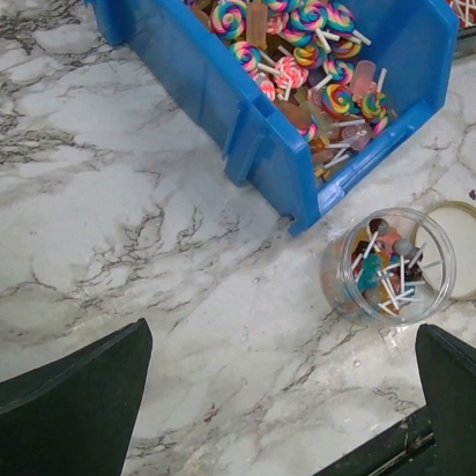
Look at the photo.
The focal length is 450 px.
Operator: Check the distance from my fingertips to the bright blue bin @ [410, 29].
Robot: Approximately 255 millimetres.
